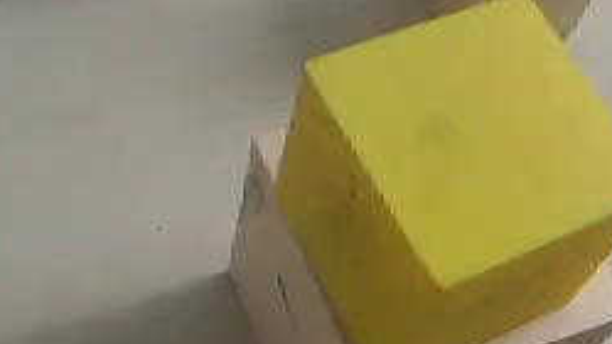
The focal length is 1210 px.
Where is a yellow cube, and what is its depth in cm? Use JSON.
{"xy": [463, 180], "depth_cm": 25.9}
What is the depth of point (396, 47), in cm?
27.2
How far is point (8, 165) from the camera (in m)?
0.39
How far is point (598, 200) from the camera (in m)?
0.26
